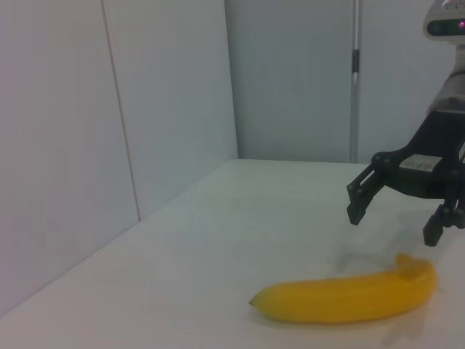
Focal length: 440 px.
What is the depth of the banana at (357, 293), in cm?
43.0
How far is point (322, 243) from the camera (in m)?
0.55
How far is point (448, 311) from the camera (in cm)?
40.5
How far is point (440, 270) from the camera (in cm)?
47.0
